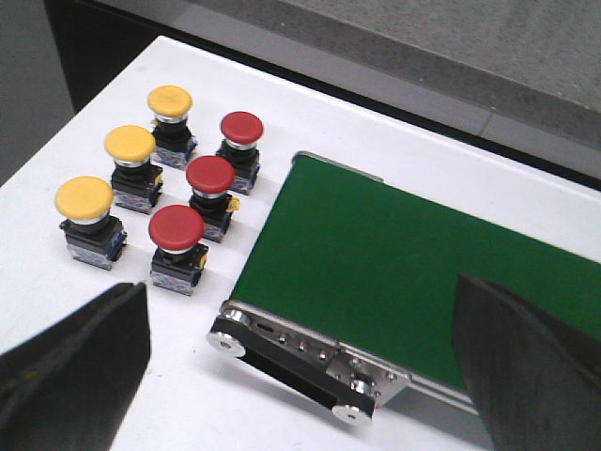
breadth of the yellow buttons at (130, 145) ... 3.7 cm
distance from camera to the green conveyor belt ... 34.1 cm
